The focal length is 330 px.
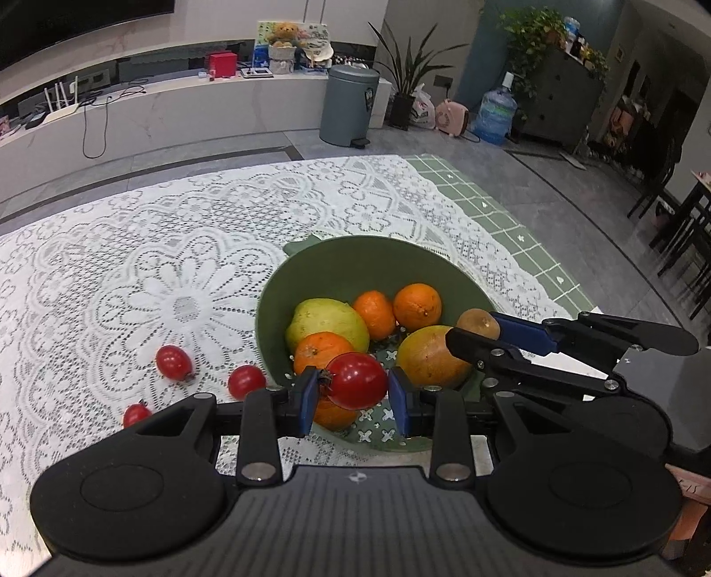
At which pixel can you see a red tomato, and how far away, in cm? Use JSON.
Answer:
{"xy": [358, 381], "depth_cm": 14.1}

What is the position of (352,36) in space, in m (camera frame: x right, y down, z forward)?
(-0.026, -1.533, 1.509)

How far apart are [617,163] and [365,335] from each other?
5.08 metres

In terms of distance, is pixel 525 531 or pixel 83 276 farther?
pixel 83 276

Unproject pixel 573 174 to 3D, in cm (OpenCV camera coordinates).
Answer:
(185.8, -105.1, 227.4)

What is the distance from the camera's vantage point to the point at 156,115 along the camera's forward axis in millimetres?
1169

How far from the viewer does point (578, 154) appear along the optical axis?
279.1 cm

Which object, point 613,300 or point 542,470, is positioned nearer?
point 542,470

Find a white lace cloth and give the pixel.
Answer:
[178,266]

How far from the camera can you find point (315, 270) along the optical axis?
0.944 ft

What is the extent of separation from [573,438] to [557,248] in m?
1.58

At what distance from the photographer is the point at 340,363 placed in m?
0.15

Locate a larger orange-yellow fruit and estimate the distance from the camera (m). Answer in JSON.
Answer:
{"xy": [429, 355], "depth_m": 0.260}

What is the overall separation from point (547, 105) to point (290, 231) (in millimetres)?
2856

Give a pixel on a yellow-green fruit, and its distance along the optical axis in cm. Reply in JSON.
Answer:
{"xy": [327, 322], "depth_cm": 25.8}

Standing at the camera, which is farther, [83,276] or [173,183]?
[173,183]

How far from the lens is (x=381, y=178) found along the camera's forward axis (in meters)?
0.55

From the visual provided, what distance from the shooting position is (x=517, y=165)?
1954 millimetres

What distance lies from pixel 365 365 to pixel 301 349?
0.09 metres

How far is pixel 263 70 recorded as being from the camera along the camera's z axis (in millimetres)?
1399

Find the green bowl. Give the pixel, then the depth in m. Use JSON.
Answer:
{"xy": [356, 262], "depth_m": 0.307}

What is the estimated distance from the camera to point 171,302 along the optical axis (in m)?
0.31

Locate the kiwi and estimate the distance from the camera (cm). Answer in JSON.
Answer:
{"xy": [478, 323], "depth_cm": 19.4}
